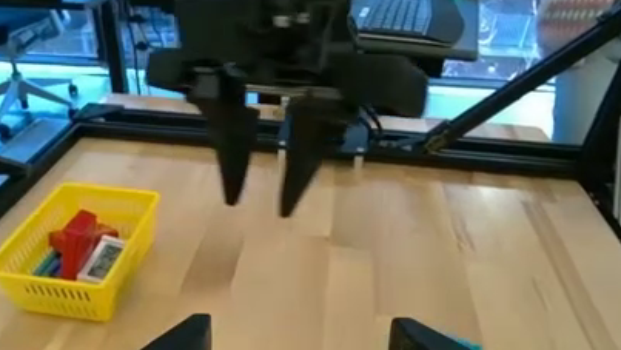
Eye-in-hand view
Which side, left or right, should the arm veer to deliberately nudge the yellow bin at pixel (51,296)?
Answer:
left
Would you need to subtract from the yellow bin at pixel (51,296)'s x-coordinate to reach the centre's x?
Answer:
no
